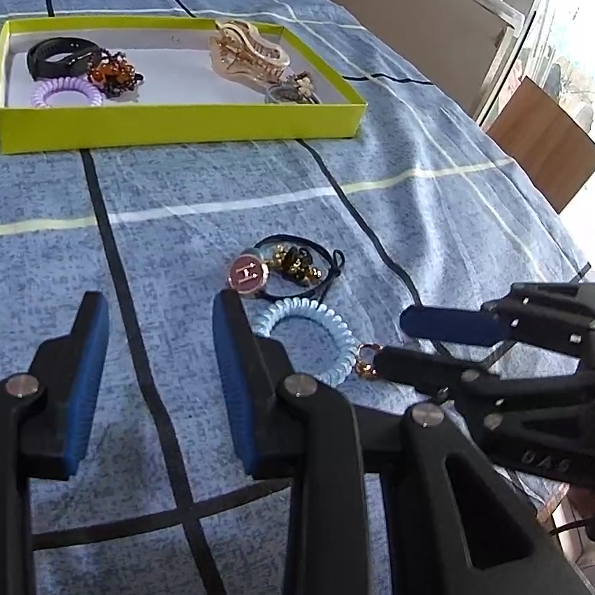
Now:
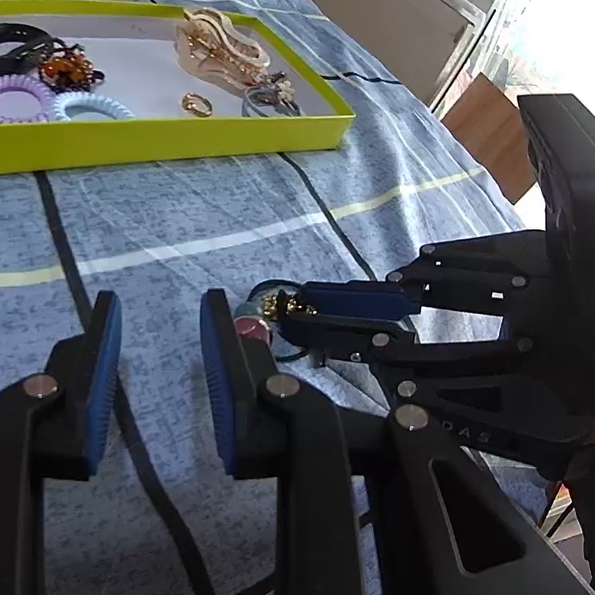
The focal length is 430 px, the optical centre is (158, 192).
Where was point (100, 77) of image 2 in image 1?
[140, 79]
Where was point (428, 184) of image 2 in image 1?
[449, 171]
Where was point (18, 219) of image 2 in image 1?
[64, 182]
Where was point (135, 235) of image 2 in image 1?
[159, 196]
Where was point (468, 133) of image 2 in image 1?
[517, 137]
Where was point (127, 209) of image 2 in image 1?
[154, 177]
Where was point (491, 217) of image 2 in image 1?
[515, 202]
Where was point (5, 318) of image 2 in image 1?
[46, 251]
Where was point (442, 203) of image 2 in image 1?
[460, 187]
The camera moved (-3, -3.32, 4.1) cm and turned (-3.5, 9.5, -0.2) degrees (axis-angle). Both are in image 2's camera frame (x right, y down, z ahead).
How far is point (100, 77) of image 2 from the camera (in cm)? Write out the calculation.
In image 1: (140, 79)
Lens distortion: small
Without the rotation = (140, 79) rotated by (3.5, -9.5, 0.2) degrees = (67, 47)
Shift in x = 67 - 100 = -33 px
Pixels from centre = 67 - 158 = -91 px
Depth = (focal length * move right - pixels from centre * move ahead) / shift = (430 * (-3) - (-91) * 4.1) / (-33) = (-1290 - (-373.1)) / (-33) = -916.9 / (-33) = 27.8 cm
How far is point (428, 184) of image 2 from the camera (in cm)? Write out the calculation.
In image 1: (449, 171)
Lens distortion: too large to triangulate
Estimated depth: about 32.2 cm
